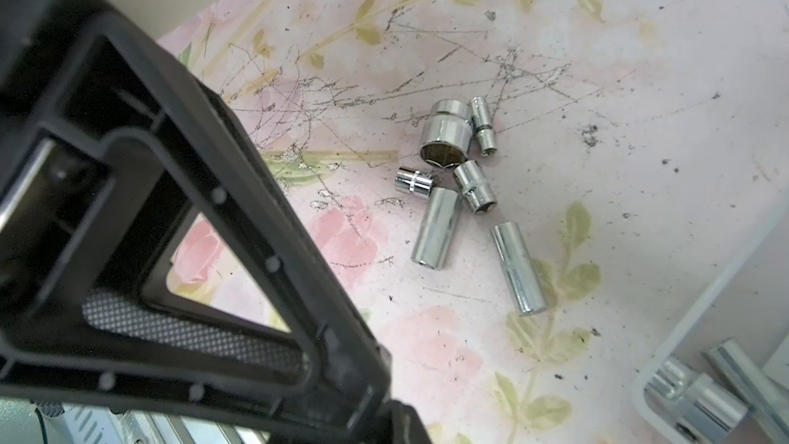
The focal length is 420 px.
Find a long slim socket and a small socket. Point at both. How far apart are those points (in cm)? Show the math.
Long slim socket: pixel (507, 234), depth ≈ 23.9 cm
Small socket: pixel (469, 177), depth ≈ 25.9 cm
Offset across the image ≈ 3.5 cm
Depth offset = 25.9 - 23.9 = 2.0 cm
Distance = √(offset across the image² + depth offset²) = √(3.5² + 2.0²) = 4.0 cm
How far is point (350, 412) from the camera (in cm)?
8.5
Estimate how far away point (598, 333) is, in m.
0.22
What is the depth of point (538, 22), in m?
0.29
